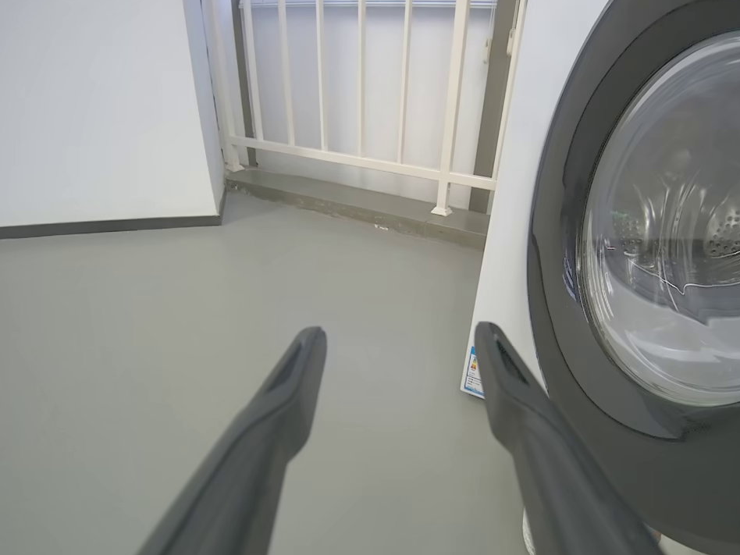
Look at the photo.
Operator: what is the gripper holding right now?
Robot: nothing, it's empty
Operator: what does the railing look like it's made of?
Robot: painted metal
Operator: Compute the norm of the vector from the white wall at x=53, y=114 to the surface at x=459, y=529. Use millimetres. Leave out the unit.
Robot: 1555
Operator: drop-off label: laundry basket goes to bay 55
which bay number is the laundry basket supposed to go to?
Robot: it's supposed to go to bay 55.
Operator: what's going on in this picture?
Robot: an empty two-finger gripper is pointed at a bare grey floor, with a front-loading washer on the right and a railing at the back.
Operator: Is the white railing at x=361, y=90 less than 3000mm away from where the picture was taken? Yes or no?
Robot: Yes
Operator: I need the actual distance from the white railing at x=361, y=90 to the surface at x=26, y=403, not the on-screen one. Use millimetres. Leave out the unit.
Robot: 1239
